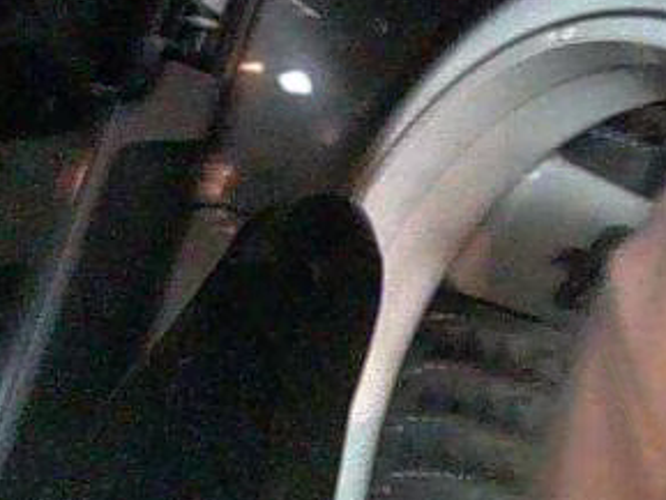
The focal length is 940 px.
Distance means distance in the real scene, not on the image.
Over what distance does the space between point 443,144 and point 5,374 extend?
237 mm

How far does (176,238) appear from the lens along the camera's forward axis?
41.3 cm

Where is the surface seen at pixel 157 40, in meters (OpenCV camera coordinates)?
(-0.070, -0.086, 0.388)

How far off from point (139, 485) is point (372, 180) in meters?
0.44

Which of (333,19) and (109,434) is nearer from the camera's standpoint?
(109,434)

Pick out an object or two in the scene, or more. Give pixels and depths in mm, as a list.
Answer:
- drum [455,459]: 602 mm

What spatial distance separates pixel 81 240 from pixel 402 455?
11.63 inches

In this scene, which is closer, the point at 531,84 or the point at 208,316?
the point at 208,316

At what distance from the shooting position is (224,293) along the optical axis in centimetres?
8.2

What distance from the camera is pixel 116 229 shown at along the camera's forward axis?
0.40 metres

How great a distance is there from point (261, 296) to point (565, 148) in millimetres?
443

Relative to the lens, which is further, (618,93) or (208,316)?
(618,93)

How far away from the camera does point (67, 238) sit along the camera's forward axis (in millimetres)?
383

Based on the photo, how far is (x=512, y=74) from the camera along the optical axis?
0.45 meters

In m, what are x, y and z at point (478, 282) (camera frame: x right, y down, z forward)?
(0.090, 0.020, 0.581)

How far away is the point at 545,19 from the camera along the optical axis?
400 millimetres

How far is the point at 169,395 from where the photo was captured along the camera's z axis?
73mm

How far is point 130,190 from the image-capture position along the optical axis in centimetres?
39.6
